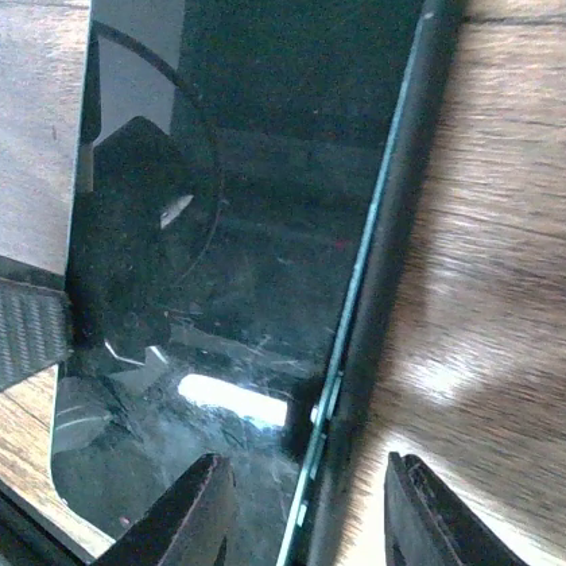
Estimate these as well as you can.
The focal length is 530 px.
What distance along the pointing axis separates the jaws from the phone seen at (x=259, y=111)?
approx. 2.8 cm
